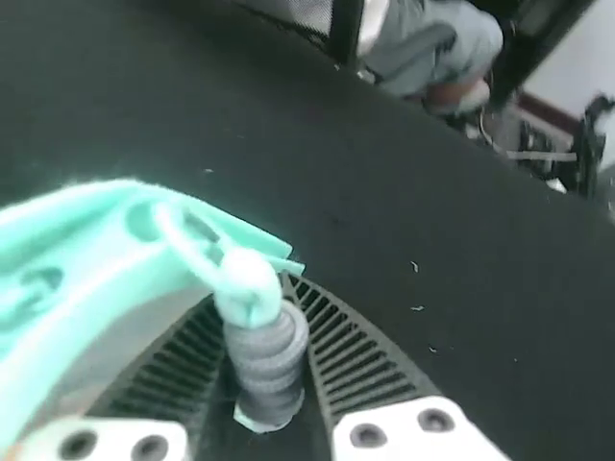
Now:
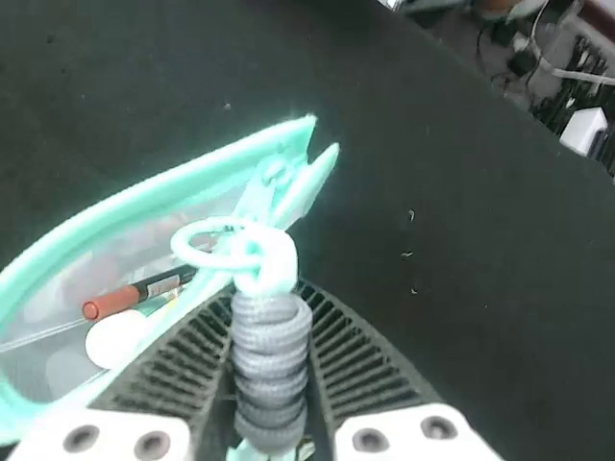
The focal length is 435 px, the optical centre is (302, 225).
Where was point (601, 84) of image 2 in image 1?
[553, 161]
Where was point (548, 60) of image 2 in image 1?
[499, 145]
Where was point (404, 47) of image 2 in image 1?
[380, 111]
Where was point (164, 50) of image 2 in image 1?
[141, 124]
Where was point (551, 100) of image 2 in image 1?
hidden
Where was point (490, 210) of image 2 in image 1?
[497, 259]
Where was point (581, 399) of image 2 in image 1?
out of view
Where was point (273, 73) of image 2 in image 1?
[254, 140]
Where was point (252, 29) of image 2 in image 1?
[230, 101]
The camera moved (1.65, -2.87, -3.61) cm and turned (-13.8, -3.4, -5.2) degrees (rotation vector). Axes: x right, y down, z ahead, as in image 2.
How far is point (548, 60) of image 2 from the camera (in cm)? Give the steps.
In image 1: (499, 145)
Lens distortion: small
With the camera's turn undone = (499, 145) rotated by (13.8, 3.4, 5.2) degrees = (560, 47)
Shift in y = 47 - 60 = -13 px
Pixels from centre = 47 - 225 = -178 px
Depth = (focal length * move down - pixels from centre * move ahead) / shift = (435 * (-2.87) - (-178) * (-3.61)) / (-13) = (-1248.45 - 642.58) / (-13) = -1891.03 / (-13) = 145.5 cm
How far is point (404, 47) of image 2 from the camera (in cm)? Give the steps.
In image 1: (380, 111)
Lens distortion: small
With the camera's turn undone = (380, 111) rotated by (13.8, 3.4, 5.2) degrees = (433, -3)
Shift in y = -3 - 47 = -50 px
Pixels from centre = -3 - 225 = -228 px
Depth = (focal length * move down - pixels from centre * move ahead) / shift = (435 * (-2.87) - (-228) * (-3.61)) / (-50) = (-1248.45 - 823.08) / (-50) = -2071.53 / (-50) = 41.4 cm
